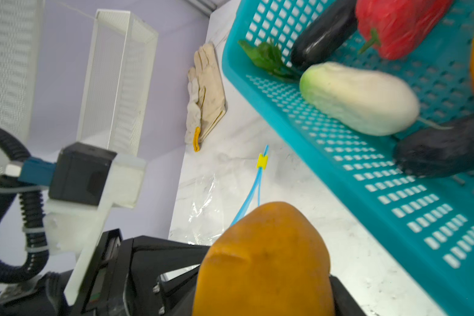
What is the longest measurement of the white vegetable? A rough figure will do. Maybe 0.12 metres.
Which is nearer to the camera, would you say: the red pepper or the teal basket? Should be the teal basket.
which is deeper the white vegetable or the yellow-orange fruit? The white vegetable is more distant.
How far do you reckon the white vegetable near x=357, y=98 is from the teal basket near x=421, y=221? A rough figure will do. 0.11 metres
